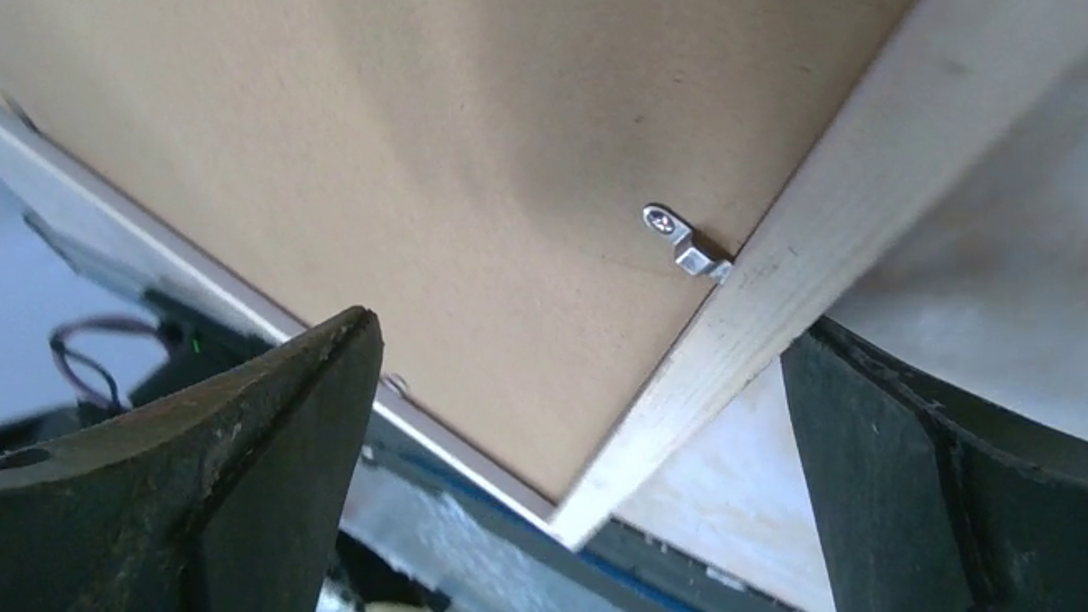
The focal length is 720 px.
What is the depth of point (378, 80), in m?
0.166
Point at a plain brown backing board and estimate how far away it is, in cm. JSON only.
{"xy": [403, 39], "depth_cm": 15.0}
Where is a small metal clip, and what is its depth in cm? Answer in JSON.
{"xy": [702, 258], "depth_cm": 14.3}
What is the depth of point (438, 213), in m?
0.195
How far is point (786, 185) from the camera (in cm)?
12.0
